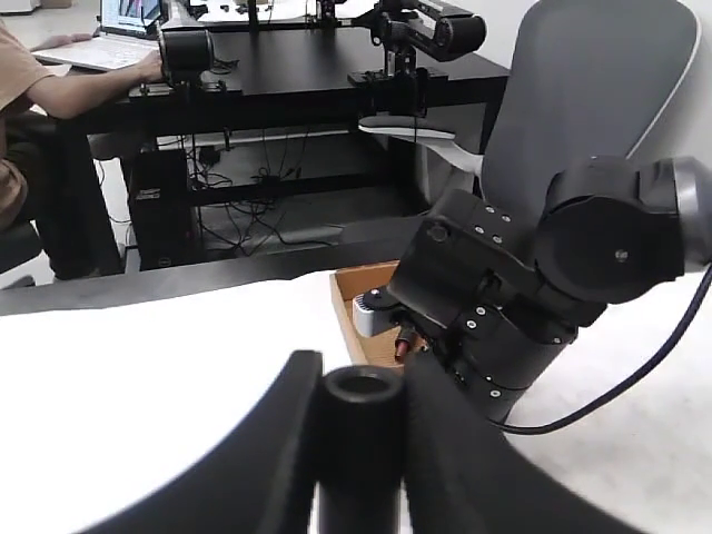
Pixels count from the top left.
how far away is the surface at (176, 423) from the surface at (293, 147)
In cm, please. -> Just about 227.7 cm.
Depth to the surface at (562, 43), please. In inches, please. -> I'd say 45.6 in.
